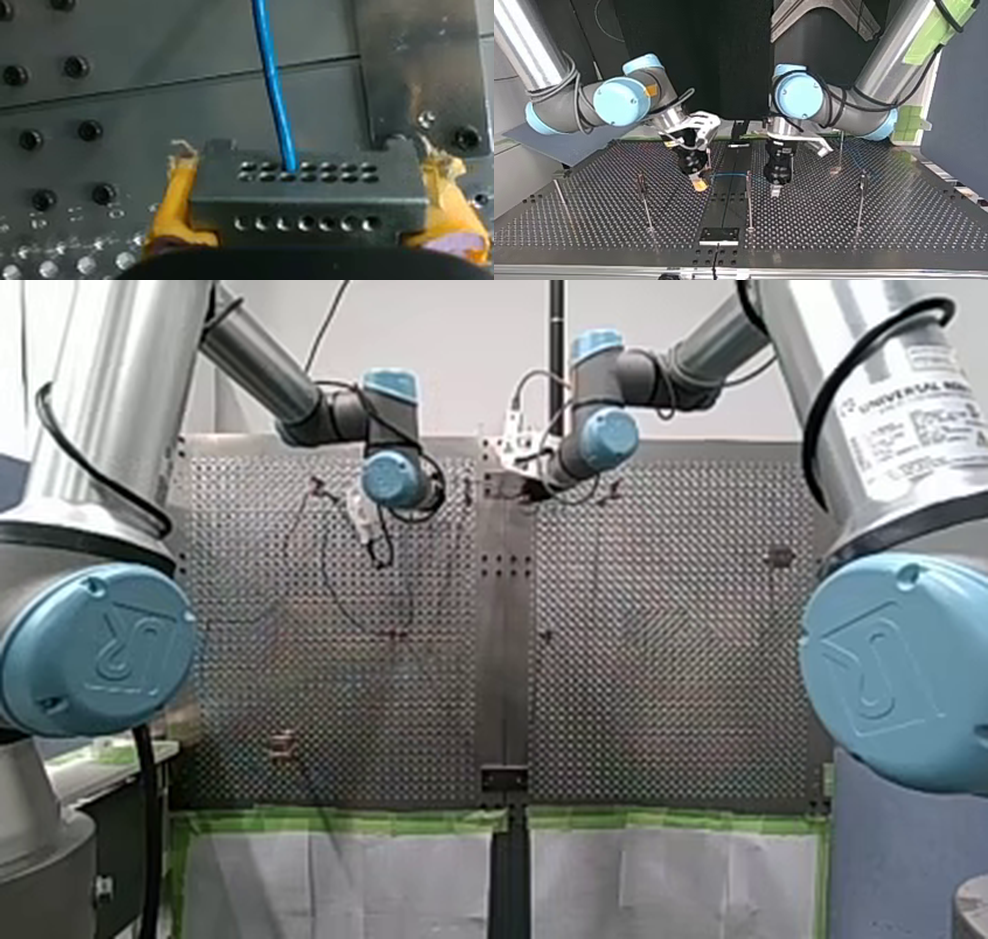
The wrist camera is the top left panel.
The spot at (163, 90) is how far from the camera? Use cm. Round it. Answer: It's about 31 cm away.
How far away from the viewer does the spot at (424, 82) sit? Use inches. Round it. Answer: 11 in, roughly.
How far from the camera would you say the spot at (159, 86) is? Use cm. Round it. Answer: The spot at (159, 86) sits about 31 cm away.
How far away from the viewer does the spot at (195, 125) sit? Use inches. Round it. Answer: I'd say 12 in.
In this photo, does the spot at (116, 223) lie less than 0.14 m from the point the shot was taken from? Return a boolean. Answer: false
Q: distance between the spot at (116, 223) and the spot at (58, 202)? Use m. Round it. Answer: 0.03 m
